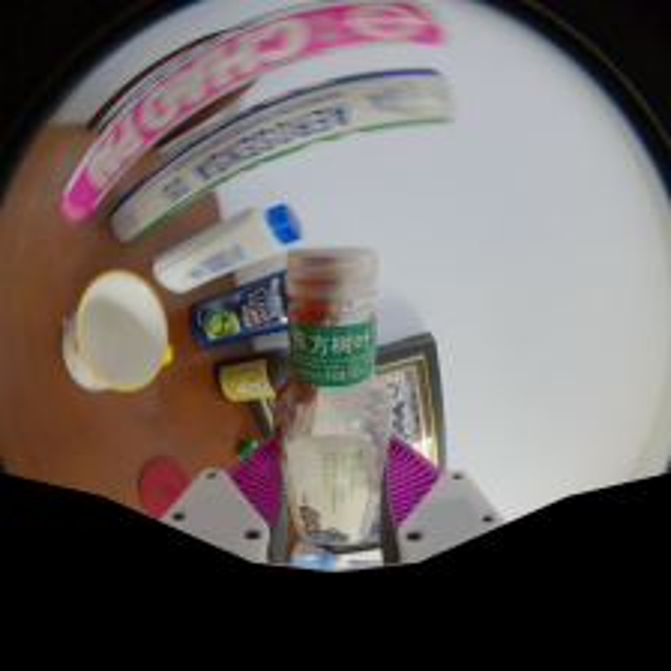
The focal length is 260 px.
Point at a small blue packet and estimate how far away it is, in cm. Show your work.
Location: (247, 310)
Endpoints: (234, 289), (245, 336)
Span in the image = sqrt((245 - 234)**2 + (336 - 289)**2) = 48 px
Physical span ~ 6.4 cm
Depth = focal length * physical span / span in the image = 260 * 6.4 / 48 = 34.7 cm
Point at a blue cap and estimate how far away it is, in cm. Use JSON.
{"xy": [283, 223], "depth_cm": 26.1}
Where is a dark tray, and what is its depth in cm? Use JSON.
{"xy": [411, 372], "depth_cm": 44.2}
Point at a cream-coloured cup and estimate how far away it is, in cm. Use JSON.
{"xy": [118, 331], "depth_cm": 18.8}
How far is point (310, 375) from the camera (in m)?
0.10
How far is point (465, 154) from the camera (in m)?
0.37
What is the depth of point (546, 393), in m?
0.46
